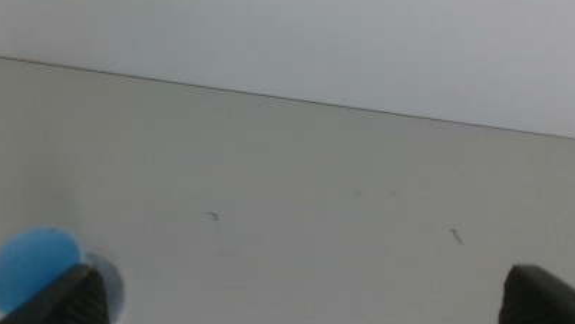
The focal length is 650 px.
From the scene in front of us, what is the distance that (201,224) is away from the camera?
0.577 meters

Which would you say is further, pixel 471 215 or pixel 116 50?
pixel 116 50

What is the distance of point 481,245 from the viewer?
561 mm

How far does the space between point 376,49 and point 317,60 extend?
57 mm

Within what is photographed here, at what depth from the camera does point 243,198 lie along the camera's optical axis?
58.9 cm

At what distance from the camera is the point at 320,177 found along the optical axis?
59.9 centimetres

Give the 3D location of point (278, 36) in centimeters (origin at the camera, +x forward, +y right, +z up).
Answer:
(56.8, -0.8, 11.1)

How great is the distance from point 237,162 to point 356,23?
171mm

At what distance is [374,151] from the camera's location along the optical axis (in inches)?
24.04

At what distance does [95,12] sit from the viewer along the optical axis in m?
0.585

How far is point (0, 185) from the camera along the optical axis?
0.566m

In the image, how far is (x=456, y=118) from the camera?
2.044 feet

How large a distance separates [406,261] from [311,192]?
0.103 meters

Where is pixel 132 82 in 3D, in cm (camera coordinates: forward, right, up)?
(65.1, -15.7, 8.1)

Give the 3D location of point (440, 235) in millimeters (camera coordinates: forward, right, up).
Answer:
(567, 132, -63)

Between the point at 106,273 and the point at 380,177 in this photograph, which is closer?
the point at 106,273

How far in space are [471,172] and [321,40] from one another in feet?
0.598

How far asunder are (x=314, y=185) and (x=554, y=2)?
24.8 centimetres

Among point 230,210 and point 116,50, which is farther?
point 116,50

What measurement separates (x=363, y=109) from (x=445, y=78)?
90 mm

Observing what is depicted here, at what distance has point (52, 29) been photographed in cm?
61.8
